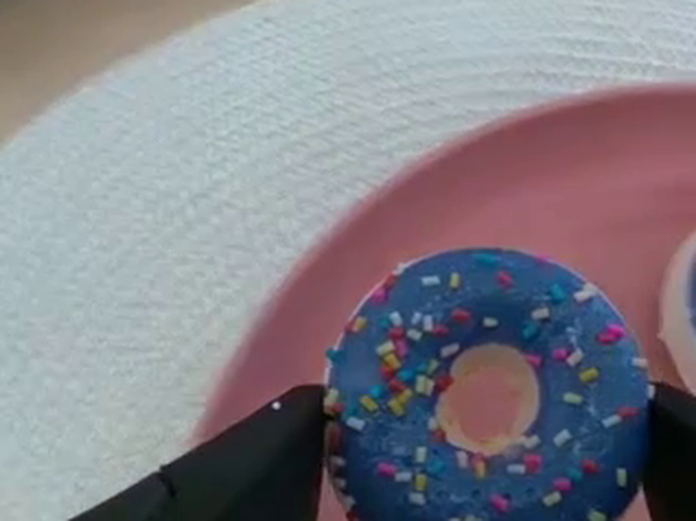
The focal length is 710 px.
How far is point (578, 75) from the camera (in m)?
0.19
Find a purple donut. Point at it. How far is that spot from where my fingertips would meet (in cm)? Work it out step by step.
Where the fingertips would meet: pixel (486, 421), depth ≈ 11.0 cm
Purple donut: pixel (486, 410), depth ≈ 10.0 cm
Forward = object depth - fingertip depth = 10.0 - 11.0 = -1.0 cm
Right of the fingertips ≈ -0.1 cm
Down from the fingertips ≈ -0.3 cm
Straight-line distance = √(forward² + right² + down²) = √((-1.0)² + (-0.1)² + (-0.3)²) = 1.0 cm
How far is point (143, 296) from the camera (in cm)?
16.6
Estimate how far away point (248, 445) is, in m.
0.08
